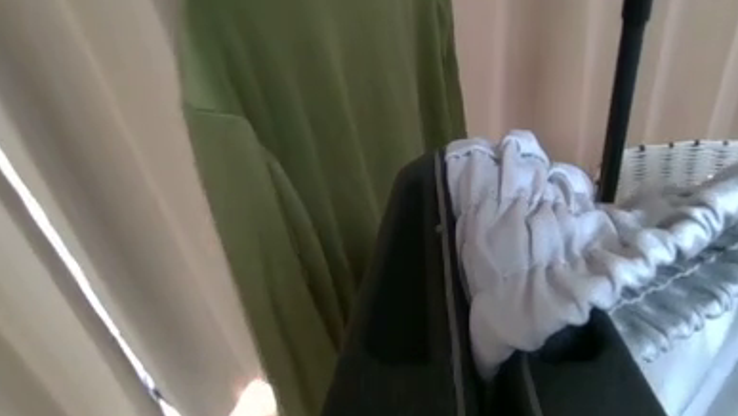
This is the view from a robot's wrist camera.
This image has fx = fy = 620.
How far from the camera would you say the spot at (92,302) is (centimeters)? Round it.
Looks like 80 centimeters.
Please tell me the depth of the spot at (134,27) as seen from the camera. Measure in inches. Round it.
Close to 25 inches.
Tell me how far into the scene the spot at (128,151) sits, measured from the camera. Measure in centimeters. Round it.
It's about 76 centimeters away.
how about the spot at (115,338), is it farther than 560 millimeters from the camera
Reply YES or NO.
YES
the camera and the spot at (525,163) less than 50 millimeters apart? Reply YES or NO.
NO
